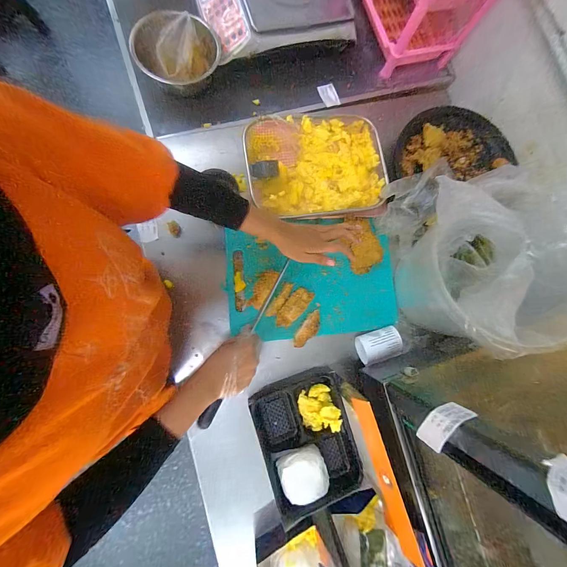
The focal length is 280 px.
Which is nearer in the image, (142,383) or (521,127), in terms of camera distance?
(142,383)

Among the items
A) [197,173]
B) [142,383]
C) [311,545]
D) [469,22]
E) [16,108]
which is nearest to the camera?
[16,108]

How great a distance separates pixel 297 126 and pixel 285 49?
0.203 metres

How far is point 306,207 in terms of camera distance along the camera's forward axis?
0.559m

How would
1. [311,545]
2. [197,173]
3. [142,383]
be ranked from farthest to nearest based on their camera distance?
[311,545] → [197,173] → [142,383]

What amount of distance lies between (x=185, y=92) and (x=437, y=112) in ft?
1.926

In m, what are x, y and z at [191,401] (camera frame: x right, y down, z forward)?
(-0.126, 0.161, 0.410)

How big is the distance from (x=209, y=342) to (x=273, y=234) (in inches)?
9.87

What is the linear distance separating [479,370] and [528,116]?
1.955 feet

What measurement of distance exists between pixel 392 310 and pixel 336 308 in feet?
0.389

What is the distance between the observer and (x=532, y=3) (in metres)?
0.506

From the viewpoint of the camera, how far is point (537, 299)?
434mm

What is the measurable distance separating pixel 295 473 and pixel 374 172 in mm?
602

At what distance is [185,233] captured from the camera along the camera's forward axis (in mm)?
575

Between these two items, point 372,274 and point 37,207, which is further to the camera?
point 372,274

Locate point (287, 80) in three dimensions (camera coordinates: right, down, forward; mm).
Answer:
(9, -488, 638)

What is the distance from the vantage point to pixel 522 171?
0.413 meters

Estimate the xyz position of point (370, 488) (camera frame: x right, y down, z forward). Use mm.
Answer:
(157, 362, 523)

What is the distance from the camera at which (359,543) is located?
0.520 metres

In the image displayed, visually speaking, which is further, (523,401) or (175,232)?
(175,232)

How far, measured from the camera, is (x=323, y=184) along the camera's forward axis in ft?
1.822

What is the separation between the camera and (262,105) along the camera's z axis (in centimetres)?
64.7

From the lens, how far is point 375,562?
0.518m
